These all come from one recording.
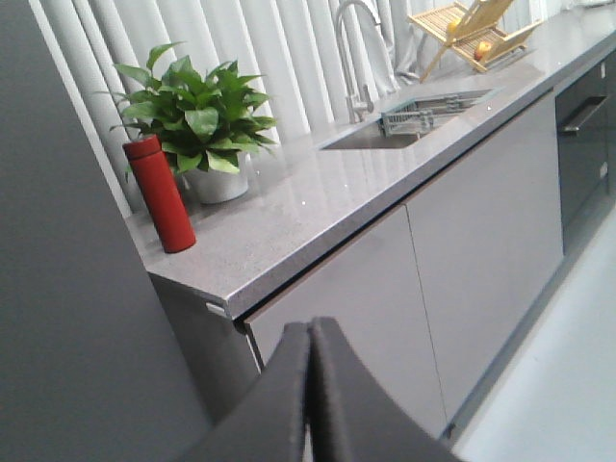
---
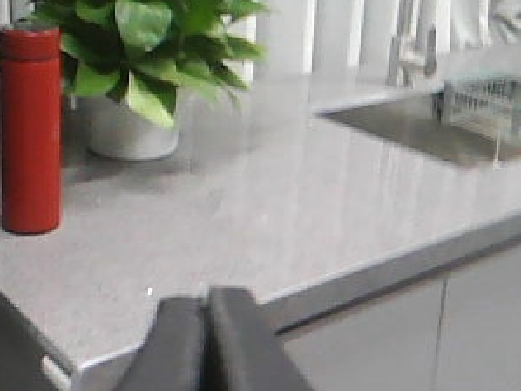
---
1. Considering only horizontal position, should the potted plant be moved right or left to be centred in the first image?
right
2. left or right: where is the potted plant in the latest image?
left
